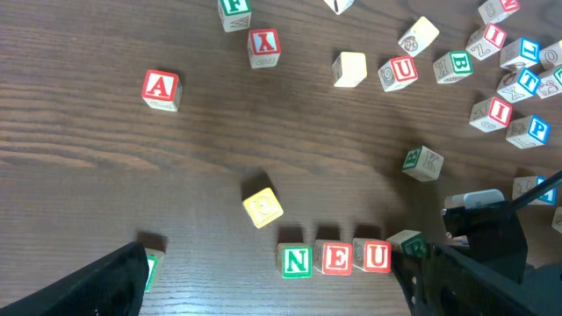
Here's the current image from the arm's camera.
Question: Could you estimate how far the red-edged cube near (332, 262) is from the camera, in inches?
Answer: approx. 11.1 in

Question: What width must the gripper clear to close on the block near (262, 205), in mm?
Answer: approx. 30 mm

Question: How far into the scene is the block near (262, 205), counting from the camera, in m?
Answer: approx. 0.279 m

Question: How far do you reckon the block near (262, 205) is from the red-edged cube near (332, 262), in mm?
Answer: approx. 90 mm

